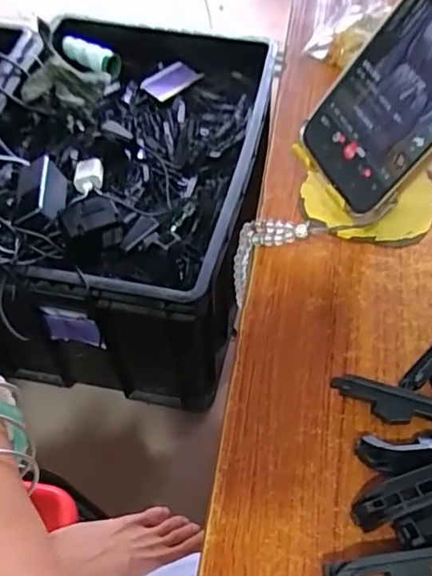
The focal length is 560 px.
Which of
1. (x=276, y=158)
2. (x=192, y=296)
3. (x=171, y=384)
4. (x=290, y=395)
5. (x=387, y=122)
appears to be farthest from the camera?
(x=171, y=384)

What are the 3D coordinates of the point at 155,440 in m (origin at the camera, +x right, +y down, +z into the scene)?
(-0.104, 0.262, 0.922)

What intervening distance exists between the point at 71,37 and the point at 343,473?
106.5 centimetres

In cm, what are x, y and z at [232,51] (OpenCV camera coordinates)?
(3.2, -39.7, 109.2)

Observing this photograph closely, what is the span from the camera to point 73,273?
751mm

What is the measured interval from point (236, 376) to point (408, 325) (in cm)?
11.1

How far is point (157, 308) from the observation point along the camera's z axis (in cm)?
75.5

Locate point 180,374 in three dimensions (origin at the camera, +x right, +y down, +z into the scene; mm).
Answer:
(-59, 149, 923)

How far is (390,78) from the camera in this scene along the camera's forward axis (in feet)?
1.129

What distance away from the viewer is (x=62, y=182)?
3.025ft

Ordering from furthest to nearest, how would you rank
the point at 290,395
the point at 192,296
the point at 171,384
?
1. the point at 171,384
2. the point at 192,296
3. the point at 290,395

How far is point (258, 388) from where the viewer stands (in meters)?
0.311

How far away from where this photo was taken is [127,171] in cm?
98.0

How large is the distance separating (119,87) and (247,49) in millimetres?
233

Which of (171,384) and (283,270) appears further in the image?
(171,384)

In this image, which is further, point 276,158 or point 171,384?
point 171,384

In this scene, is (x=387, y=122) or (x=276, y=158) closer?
(x=387, y=122)

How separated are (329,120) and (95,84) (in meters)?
0.772

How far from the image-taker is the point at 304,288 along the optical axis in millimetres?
355

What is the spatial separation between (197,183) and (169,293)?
0.899ft

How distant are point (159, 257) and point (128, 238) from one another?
0.055 meters

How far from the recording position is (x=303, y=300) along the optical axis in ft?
1.148

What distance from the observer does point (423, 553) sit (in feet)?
0.752
